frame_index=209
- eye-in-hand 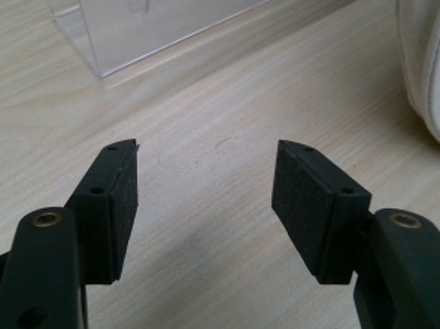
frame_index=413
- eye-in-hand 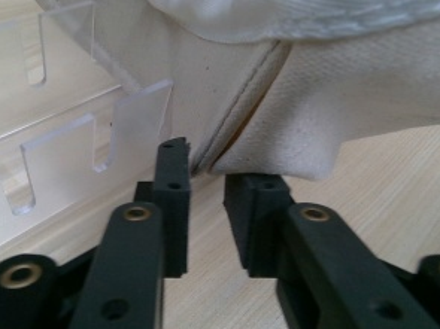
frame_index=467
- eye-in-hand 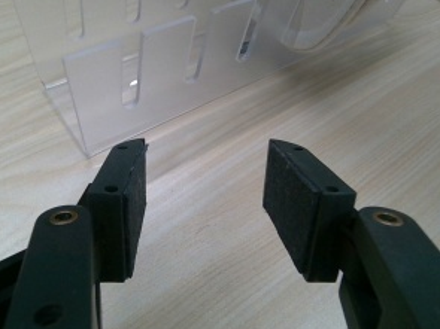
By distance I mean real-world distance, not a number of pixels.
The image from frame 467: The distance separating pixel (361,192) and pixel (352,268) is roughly 5.1 inches.
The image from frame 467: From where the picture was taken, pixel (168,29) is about 5.6 inches away.
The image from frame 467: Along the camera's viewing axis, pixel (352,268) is 3.1 inches out.
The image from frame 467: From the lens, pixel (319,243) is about 3.3 inches away.
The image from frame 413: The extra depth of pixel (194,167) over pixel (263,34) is 1.0 inches.
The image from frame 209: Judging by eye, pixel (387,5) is 9.1 inches from the camera.
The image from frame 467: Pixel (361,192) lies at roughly 7.8 inches from the camera.
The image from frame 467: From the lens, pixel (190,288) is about 5.8 inches away.
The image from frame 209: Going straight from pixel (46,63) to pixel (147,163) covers 3.5 inches.
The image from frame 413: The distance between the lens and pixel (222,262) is 6.9 inches.
